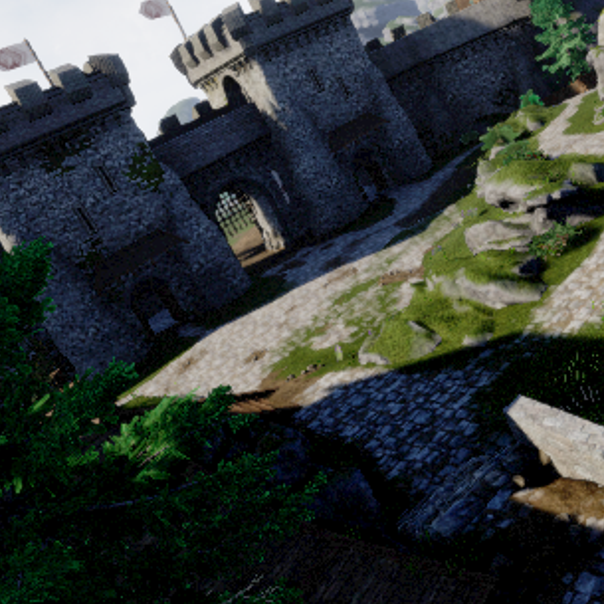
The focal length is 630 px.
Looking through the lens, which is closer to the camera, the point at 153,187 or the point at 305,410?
the point at 305,410

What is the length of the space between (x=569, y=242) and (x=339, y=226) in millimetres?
29908

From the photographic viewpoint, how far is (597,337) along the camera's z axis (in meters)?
15.2

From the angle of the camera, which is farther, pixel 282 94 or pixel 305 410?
pixel 282 94

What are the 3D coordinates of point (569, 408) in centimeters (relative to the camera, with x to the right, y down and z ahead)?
(568, 224, 1292)

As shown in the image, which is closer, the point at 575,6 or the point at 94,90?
the point at 94,90

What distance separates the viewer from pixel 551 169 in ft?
75.8

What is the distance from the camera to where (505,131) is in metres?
37.8

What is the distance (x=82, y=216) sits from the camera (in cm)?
4007

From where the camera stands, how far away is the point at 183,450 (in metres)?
6.94

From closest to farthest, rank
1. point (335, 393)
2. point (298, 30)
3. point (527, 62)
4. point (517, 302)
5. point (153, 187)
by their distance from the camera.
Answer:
point (517, 302), point (335, 393), point (153, 187), point (298, 30), point (527, 62)

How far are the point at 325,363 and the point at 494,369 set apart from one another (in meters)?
10.5

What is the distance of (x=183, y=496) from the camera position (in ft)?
20.7

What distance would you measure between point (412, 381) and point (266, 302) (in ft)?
72.7

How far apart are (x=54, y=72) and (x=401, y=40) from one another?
28545mm

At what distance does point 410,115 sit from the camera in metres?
54.9

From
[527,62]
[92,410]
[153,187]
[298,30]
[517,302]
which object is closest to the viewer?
[92,410]

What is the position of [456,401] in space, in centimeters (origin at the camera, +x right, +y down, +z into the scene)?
(401, 248, 1603)

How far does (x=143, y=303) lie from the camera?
50.5 meters

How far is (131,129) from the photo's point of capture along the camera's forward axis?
41.3 m

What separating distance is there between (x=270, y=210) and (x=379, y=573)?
142 ft

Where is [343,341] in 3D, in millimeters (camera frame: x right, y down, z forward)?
(1953, 1608, 27742)

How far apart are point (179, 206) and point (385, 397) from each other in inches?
1116
